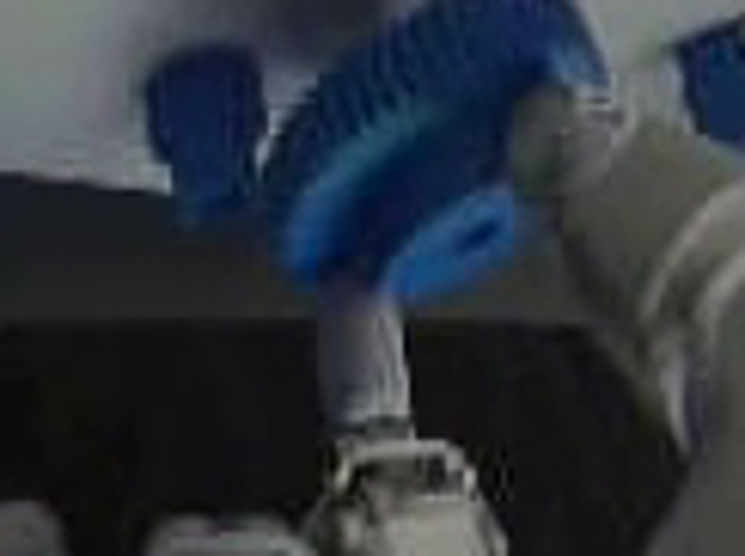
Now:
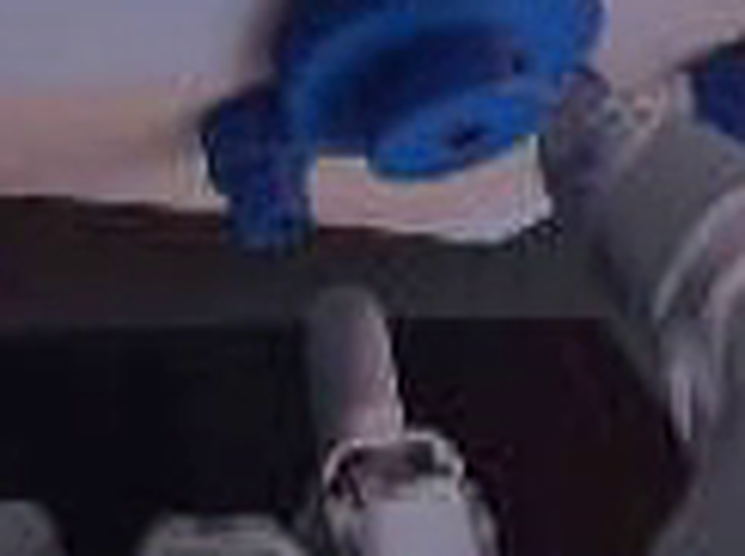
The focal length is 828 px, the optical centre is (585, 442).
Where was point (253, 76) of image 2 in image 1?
[204, 36]
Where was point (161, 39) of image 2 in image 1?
out of view
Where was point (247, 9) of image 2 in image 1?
out of view
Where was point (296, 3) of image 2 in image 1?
out of view
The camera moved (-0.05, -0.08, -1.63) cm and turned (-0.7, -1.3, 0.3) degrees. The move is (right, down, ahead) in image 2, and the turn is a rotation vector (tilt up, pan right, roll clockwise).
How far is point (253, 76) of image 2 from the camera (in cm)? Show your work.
Same point in image 1: (204, 36)
Lens distortion: too large to triangulate
Estimated depth ≈ 14.8 cm
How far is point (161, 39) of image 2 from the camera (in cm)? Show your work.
Same point in image 1: out of view, so can't triangulate
Estimated depth ≈ 12.3 cm
